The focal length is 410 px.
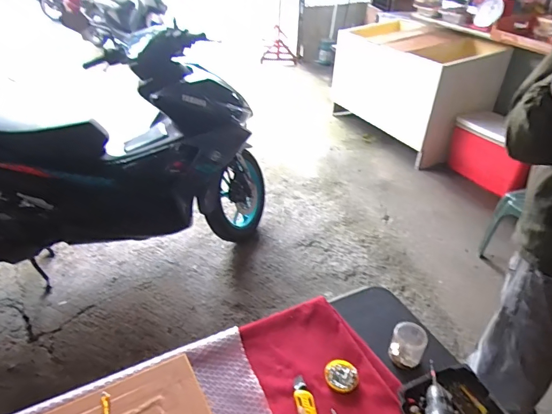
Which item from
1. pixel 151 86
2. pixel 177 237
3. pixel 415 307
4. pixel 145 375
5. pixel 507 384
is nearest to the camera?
pixel 145 375

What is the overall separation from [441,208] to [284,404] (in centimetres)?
232.8

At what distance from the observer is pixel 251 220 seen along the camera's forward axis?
2.380 m

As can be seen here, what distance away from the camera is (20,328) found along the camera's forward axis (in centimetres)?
189.0

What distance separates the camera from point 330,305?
3.031ft

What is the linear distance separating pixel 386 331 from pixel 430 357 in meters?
0.095

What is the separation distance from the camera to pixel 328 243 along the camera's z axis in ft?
7.788

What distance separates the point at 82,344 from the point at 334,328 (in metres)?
1.336

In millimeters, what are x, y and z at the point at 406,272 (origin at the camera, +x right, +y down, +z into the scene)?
(708, 356, 2221)

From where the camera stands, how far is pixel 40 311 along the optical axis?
1.854 m

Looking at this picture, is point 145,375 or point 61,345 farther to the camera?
point 61,345

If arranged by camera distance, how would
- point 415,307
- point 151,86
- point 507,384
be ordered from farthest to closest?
point 415,307
point 151,86
point 507,384

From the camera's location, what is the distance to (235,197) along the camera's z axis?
2201 mm

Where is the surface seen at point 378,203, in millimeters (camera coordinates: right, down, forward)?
(697, -24, 2778)

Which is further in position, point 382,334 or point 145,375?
point 382,334

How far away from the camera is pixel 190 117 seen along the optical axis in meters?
1.731

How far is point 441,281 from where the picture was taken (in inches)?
85.32

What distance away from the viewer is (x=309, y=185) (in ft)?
9.606

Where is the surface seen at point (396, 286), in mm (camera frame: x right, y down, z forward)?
(626, 414, 2128)

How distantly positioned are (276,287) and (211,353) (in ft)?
4.152

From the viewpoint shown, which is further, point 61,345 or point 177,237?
point 177,237

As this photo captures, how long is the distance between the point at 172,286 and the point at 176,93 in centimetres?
95.5

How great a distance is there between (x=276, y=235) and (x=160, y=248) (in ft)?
2.189
